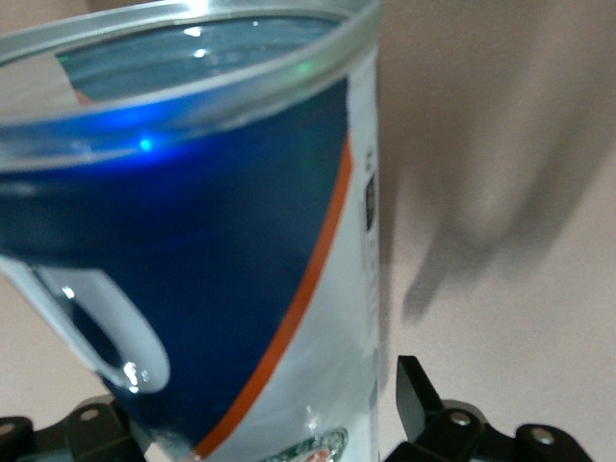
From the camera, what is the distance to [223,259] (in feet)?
0.301

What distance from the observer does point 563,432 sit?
0.315 ft

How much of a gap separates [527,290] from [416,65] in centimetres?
9.7

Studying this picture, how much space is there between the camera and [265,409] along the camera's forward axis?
112 millimetres

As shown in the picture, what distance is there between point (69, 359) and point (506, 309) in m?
0.224

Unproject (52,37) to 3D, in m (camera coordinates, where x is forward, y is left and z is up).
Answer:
(0.104, 0.072, 0.056)

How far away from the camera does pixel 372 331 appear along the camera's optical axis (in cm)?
15.5

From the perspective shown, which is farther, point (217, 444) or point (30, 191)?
point (217, 444)

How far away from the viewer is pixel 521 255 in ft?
0.429

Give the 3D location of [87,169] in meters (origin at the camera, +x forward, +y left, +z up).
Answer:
(0.087, 0.053, 0.015)

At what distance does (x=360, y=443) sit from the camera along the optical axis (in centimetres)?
15.8

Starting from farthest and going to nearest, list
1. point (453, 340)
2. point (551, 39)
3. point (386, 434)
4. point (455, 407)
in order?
point (386, 434) > point (453, 340) > point (455, 407) > point (551, 39)

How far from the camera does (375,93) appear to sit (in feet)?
0.334

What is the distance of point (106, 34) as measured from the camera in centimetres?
10.4

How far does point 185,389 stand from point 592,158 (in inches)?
5.22

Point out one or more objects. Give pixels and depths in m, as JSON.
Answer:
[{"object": "close-up can", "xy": [221, 289], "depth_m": 0.094}, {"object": "ball can", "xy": [241, 250], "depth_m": 0.093}]

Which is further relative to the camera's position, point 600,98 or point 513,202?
point 513,202

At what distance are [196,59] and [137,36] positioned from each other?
0.018 m
